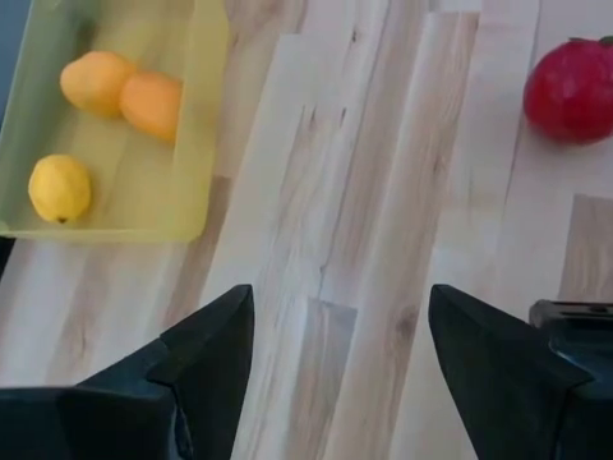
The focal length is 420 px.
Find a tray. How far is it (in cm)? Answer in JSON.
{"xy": [167, 33], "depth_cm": 43.2}
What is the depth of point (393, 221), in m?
0.32
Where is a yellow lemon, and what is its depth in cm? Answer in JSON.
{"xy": [60, 178], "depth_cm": 37.4}
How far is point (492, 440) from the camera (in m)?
0.08
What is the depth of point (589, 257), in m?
0.28
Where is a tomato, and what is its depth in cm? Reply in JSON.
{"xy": [585, 82], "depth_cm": 24.6}
